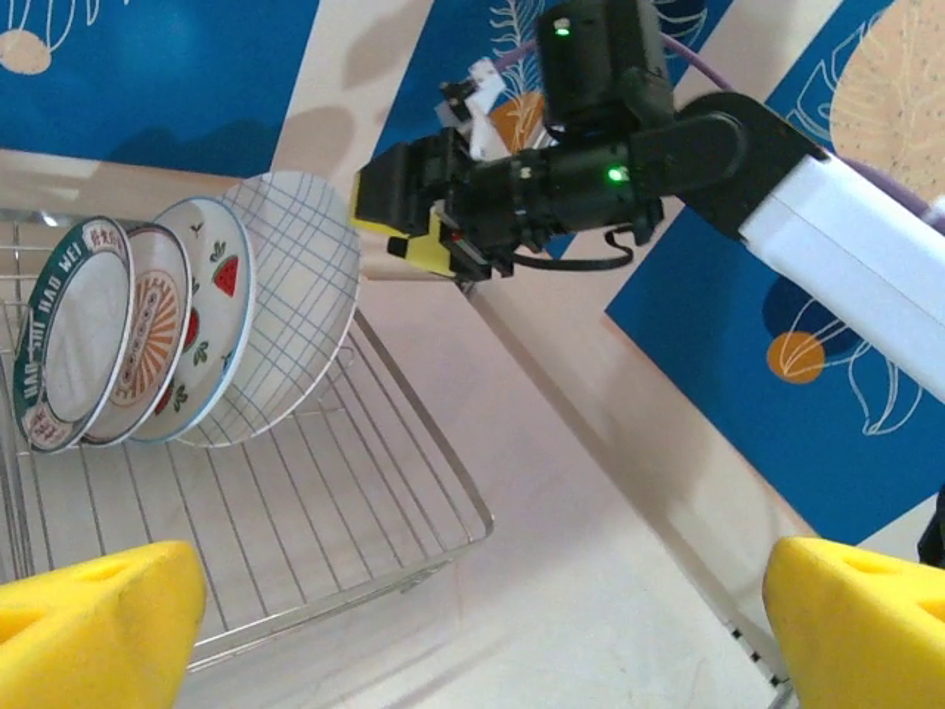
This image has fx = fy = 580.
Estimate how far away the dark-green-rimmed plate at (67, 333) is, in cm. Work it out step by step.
Physical span ~ 17.8 cm
Edge pixels: (52, 453), (97, 218)
Apparent span = sqrt((97 - 52)**2 + (453 - 218)**2) = 239 px
Depth = focal length * physical span / apparent span = 580 * 17.8 / 239 = 43.2 cm
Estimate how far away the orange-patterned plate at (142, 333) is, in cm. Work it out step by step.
Physical span ~ 16.0 cm
Edge pixels: (122, 441), (169, 232)
Apparent span = sqrt((169 - 122)**2 + (441 - 232)**2) = 214 px
Depth = focal length * physical span / apparent span = 580 * 16.0 / 214 = 43.4 cm
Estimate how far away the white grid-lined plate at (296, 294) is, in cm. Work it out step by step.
Physical span ~ 23.0 cm
Edge pixels: (255, 435), (304, 174)
Apparent span = sqrt((304 - 255)**2 + (435 - 174)**2) = 266 px
Depth = focal length * physical span / apparent span = 580 * 23.0 / 266 = 50.2 cm
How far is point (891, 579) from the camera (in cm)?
7.4
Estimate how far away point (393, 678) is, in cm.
45.2
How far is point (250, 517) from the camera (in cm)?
48.0
